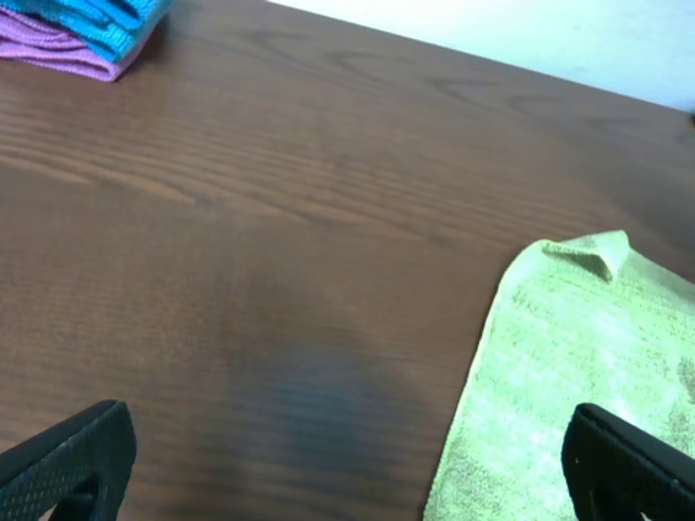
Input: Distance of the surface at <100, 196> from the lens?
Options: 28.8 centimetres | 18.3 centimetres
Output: 28.8 centimetres
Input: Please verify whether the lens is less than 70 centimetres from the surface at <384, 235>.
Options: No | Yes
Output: Yes
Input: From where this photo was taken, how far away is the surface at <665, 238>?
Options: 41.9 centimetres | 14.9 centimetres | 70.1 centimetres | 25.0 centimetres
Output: 41.9 centimetres
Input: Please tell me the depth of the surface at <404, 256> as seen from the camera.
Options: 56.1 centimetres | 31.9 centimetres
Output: 31.9 centimetres
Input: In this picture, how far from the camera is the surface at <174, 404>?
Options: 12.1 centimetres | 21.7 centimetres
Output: 21.7 centimetres
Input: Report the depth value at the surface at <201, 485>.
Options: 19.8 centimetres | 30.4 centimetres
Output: 19.8 centimetres
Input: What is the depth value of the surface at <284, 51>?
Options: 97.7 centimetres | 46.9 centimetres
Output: 46.9 centimetres
